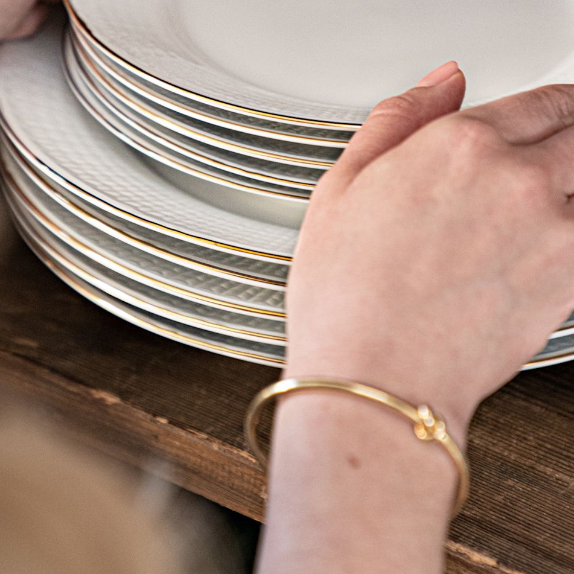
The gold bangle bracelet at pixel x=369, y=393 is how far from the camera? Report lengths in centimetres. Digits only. 55.1
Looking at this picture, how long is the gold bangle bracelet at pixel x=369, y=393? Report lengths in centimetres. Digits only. 6.3
